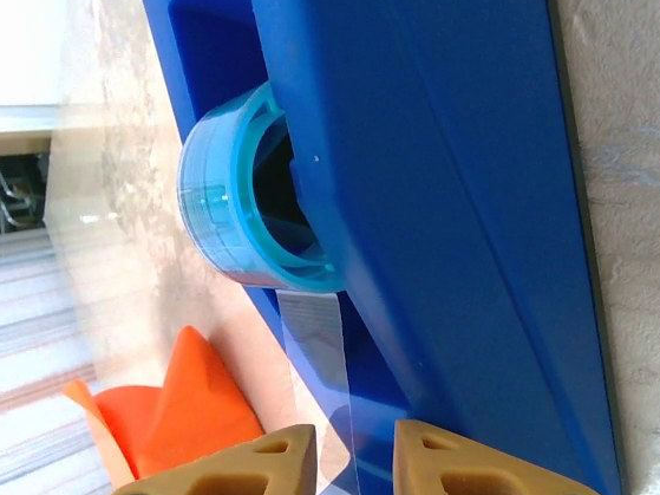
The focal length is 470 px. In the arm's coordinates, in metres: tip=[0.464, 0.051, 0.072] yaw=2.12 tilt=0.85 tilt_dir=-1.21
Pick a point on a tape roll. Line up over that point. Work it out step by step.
Tape roll: at (244, 189)
Where the gripper would land: (380, 428)
Error right in the picture ≈ -0.007 m
Error up in the picture ≈ 0.051 m
Picture right, in the arm's axes = (cos(yaw), sin(yaw)) = (cos(2.12), sin(2.12)) = (-0.522, 0.853)
Picture up, in the arm's axes = (-sin(yaw), cos(yaw)) = (-0.853, -0.522)
Move = error right · picture right + error up · picture up = -0.007 · (-0.522, 0.853) + 0.051 · (-0.853, -0.522) = (-0.040, -0.033) m
New position = tip + move = (0.464, 0.051) + (-0.040, -0.033) = (0.424, 0.018) m
Length of the move = √((-0.040)² + (-0.033)²) = 0.052 m
Already lined up (within 0.02 m)? 0.052 ≥ 0.02, so no
